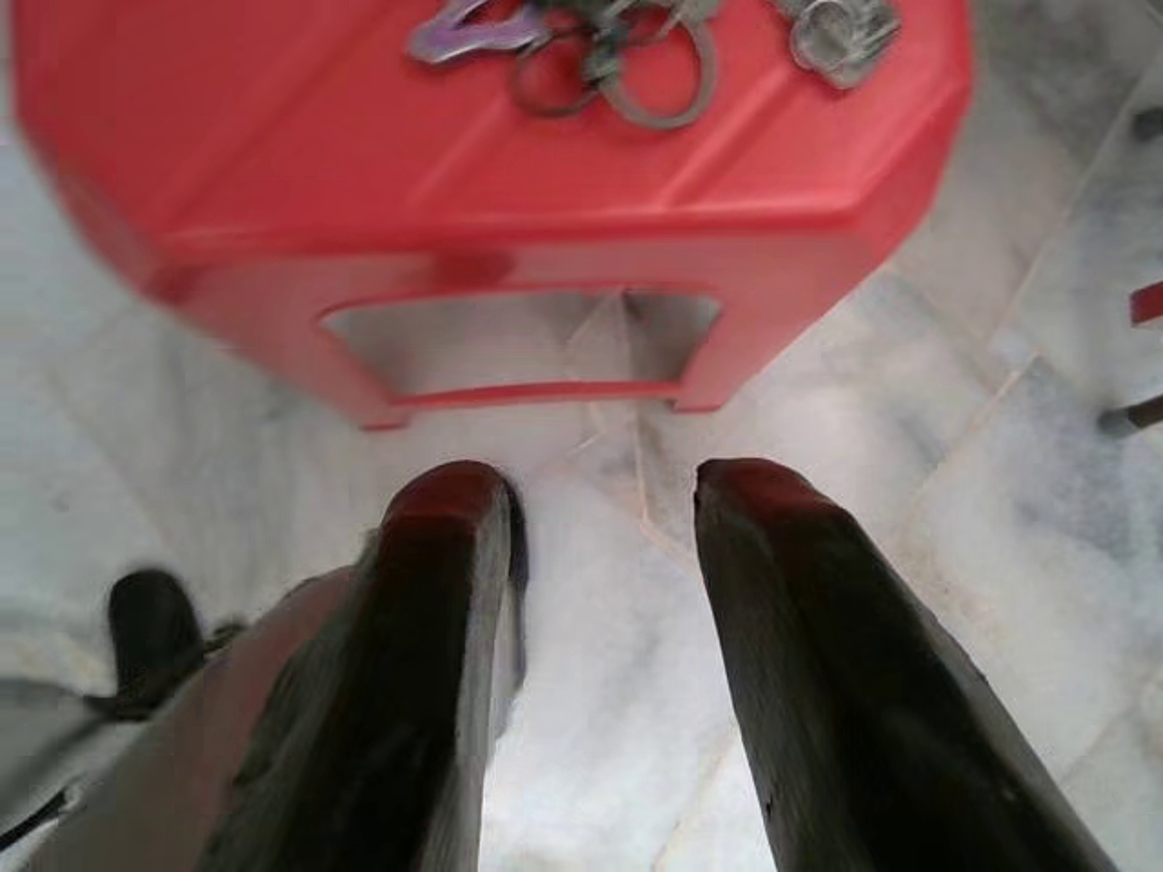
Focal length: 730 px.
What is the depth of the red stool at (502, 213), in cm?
19.8
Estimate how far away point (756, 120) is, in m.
0.187
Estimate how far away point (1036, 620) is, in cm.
64.9
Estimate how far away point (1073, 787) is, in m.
0.650
